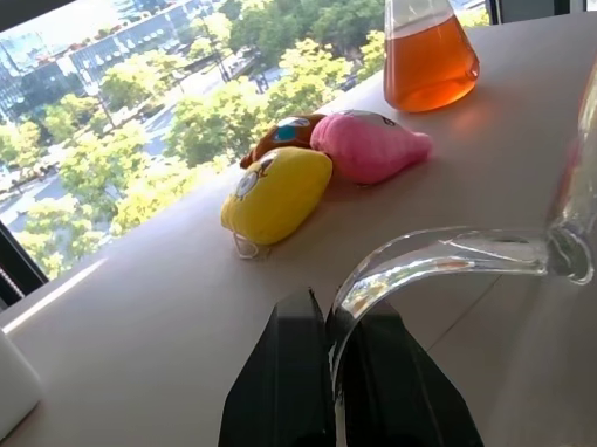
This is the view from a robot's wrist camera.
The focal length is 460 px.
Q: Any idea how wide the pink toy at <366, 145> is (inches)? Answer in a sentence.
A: The span of the pink toy at <366, 145> from edge to edge is 2in.
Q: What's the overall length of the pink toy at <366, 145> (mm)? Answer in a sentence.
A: Judging from the image, the pink toy at <366, 145> is about 82mm long.
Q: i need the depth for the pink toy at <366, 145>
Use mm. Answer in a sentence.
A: Measured from the camera, the pink toy at <366, 145> is 353mm away.
